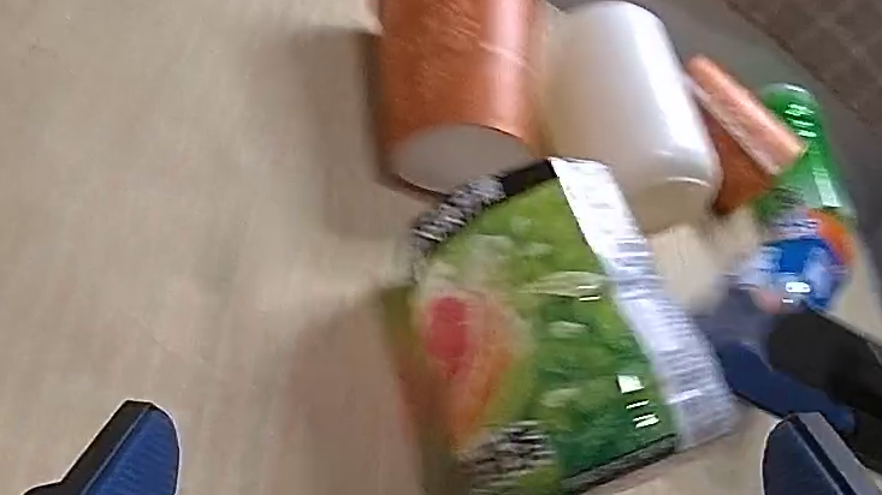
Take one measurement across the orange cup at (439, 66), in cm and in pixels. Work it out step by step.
True size ~ 5.9 cm
Edge pixels: (378, 66), (531, 66)
Size in the image = 531 - 378 = 153 px
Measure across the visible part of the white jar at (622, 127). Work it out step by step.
True size ~ 11.2 cm
Edge pixels: (578, 8), (661, 228)
Size in the image = sqrt((661 - 578)**2 + (228 - 8)**2) = 235 px
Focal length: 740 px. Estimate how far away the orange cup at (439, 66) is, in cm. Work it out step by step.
Depth = focal length * true size / size in the image = 740 * 5.9 / 153 = 28.5 cm
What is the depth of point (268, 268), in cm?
23.2
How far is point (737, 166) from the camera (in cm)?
42.0
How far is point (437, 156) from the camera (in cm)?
27.4
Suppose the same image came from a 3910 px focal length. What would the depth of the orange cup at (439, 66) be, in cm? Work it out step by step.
Depth = focal length * true size / size in the image = 3910 * 5.9 / 153 = 150.8 cm
